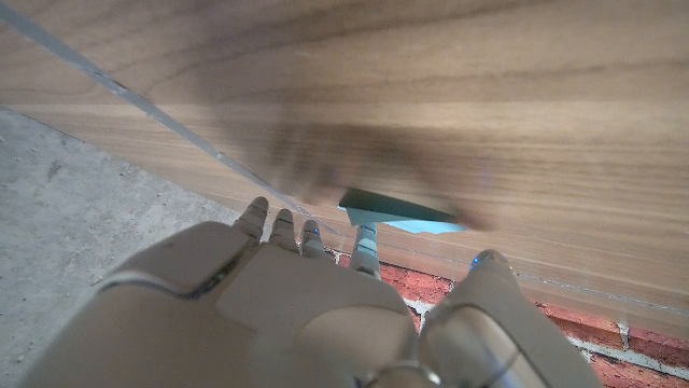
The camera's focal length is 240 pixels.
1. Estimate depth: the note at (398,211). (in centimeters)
17.1 cm.
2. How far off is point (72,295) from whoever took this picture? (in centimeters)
26.8 cm.
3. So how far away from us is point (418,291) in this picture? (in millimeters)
542 mm.
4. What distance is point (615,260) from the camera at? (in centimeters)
14.4 cm.
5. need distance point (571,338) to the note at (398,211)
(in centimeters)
51.4 cm.
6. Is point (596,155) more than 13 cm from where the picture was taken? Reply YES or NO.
NO.
